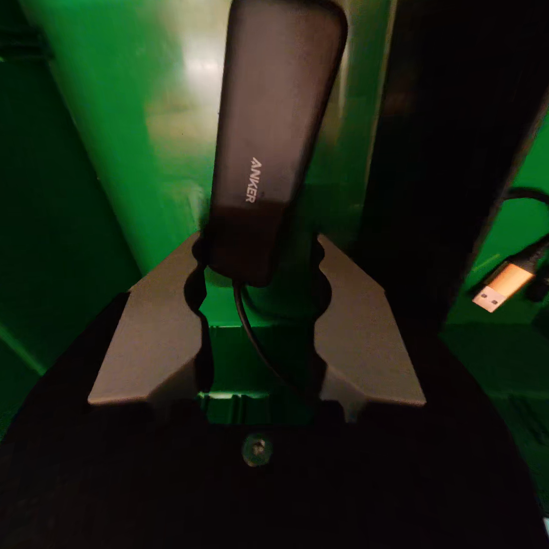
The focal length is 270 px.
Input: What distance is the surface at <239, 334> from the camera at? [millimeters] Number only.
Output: 200
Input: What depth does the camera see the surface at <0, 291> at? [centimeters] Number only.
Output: 8.8
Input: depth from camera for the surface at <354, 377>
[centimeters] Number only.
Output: 6.9
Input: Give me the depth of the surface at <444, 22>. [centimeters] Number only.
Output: 6.9
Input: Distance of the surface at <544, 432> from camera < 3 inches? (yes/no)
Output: no
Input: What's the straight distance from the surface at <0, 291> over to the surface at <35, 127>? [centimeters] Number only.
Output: 6.2
